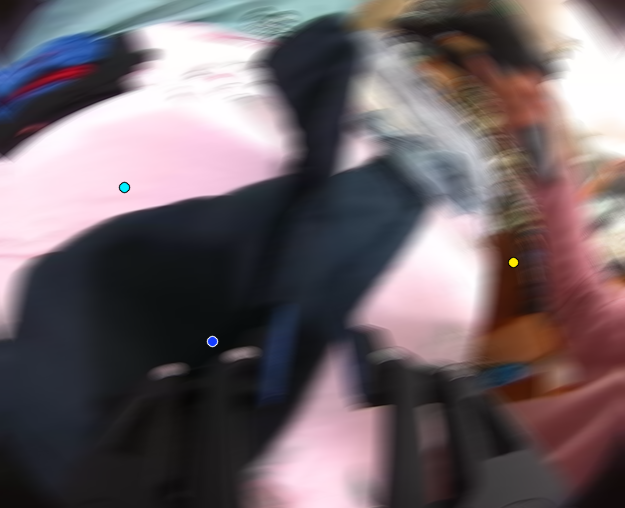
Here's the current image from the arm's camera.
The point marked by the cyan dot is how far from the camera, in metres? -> 0.156 meters.
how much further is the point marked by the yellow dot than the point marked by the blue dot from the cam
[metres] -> 1.201 meters.
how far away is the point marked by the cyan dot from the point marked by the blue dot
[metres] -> 0.154 meters.
